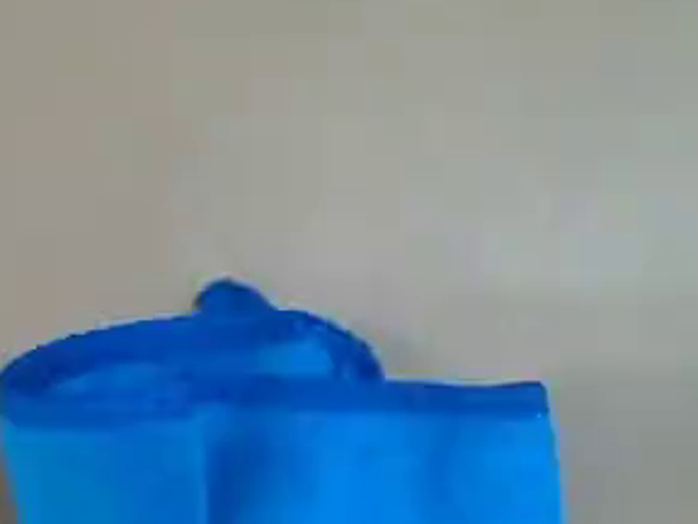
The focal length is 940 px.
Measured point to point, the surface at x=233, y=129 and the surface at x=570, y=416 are 0.091 metres apart.
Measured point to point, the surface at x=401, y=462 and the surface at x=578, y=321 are 0.064 metres apart.
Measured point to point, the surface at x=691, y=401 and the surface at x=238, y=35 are 0.122 metres apart.
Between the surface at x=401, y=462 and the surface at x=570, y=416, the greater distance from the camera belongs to the surface at x=570, y=416.
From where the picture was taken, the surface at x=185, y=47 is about 0.196 metres away.
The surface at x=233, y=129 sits 0.195 metres from the camera.
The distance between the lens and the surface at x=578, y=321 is 0.204 metres.
